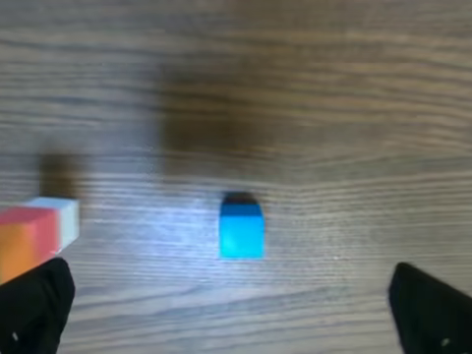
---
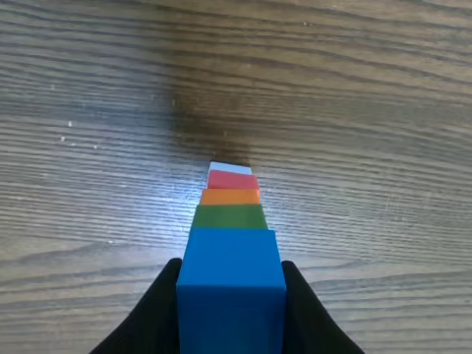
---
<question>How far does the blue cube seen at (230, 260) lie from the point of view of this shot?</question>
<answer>about 8 centimeters</answer>
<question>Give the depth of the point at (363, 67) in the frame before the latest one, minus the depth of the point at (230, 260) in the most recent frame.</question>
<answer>12 centimeters</answer>
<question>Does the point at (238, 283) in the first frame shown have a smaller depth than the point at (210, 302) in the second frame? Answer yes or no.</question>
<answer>no</answer>
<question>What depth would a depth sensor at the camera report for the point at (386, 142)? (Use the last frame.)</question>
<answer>about 20 centimeters</answer>
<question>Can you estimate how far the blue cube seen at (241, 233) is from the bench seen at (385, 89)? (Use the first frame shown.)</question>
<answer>about 13 centimeters</answer>
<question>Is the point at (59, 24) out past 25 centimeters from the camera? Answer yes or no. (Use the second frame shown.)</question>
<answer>no</answer>
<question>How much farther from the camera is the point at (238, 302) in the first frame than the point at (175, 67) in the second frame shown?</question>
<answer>3 centimeters</answer>
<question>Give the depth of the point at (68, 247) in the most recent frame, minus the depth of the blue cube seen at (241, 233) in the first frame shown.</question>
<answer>3 centimeters</answer>
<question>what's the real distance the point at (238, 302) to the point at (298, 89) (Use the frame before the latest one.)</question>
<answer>about 15 centimeters</answer>
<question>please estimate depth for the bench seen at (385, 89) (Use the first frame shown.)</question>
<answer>about 20 centimeters</answer>
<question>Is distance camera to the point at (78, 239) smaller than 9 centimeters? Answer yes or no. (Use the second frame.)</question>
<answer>no</answer>
